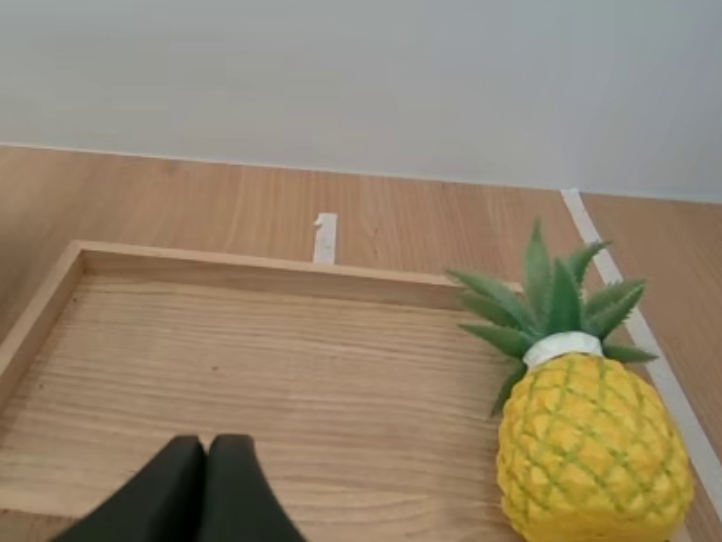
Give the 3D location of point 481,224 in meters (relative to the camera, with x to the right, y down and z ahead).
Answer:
(0.074, -0.029, 0.445)

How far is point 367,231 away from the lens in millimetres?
424

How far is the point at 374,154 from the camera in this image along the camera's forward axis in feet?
1.569

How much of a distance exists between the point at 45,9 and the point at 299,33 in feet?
0.530

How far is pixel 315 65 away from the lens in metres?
0.441

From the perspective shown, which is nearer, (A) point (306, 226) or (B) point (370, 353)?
(B) point (370, 353)

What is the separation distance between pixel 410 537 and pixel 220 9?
0.326 metres

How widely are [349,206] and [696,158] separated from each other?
0.763ft

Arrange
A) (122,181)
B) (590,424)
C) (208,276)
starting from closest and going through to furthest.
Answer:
(590,424), (208,276), (122,181)

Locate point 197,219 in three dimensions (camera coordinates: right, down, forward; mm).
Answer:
(-100, -32, 417)

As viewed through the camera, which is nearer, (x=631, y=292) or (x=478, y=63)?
(x=631, y=292)

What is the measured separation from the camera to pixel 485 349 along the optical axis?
0.331 m

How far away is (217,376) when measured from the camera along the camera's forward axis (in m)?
0.296

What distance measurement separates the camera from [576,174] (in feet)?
1.597

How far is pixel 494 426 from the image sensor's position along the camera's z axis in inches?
11.49

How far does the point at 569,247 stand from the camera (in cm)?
43.2

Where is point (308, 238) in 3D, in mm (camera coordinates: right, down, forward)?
(-32, -19, 412)

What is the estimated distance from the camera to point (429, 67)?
442 mm

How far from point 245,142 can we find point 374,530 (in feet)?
0.994

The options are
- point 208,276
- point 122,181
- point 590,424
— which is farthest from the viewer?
point 122,181

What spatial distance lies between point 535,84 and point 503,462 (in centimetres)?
28.6

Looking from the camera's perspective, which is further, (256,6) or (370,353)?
(256,6)

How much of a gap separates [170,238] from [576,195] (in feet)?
0.900
